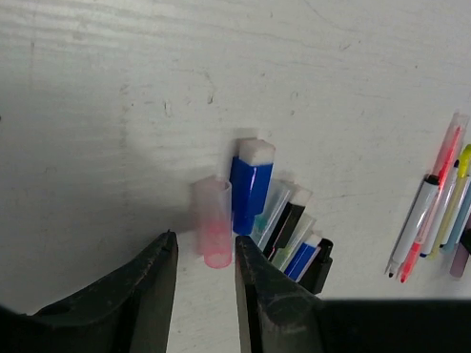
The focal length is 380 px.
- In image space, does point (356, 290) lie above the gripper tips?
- No.
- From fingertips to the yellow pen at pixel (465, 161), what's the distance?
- 23.6 cm.
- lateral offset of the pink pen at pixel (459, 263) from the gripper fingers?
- Right by 25.6 cm.
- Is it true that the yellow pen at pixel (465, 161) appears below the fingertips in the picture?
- No.
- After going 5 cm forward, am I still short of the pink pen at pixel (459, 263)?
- Yes.
